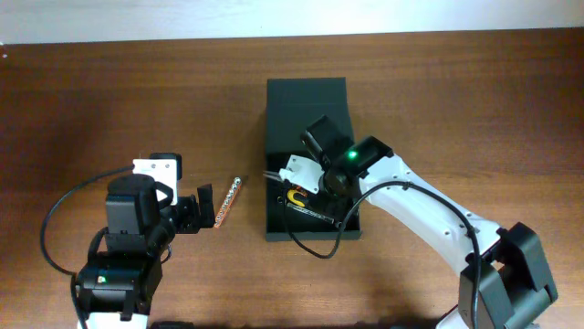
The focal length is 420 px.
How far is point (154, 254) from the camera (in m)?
0.527
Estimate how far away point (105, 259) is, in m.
0.500
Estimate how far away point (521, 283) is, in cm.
46.5
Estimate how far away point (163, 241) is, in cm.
57.8
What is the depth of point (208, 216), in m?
0.665
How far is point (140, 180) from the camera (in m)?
0.541
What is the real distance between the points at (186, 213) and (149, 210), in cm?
11.1
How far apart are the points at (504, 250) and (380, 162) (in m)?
0.181
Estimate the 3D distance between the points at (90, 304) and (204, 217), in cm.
22.9
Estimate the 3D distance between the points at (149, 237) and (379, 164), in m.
0.322
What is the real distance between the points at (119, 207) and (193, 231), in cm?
16.9
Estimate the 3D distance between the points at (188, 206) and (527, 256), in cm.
45.4
